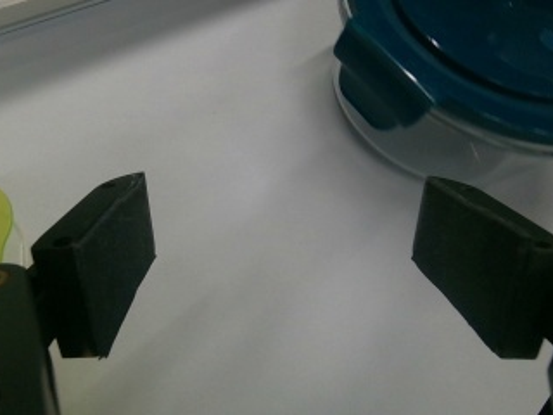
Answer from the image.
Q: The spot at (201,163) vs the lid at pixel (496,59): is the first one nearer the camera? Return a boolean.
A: false
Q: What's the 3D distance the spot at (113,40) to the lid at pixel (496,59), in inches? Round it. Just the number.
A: 8
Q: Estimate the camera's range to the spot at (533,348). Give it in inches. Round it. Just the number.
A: 3
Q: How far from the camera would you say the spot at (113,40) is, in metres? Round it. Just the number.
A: 0.21
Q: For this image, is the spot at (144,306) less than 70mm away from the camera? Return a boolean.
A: false
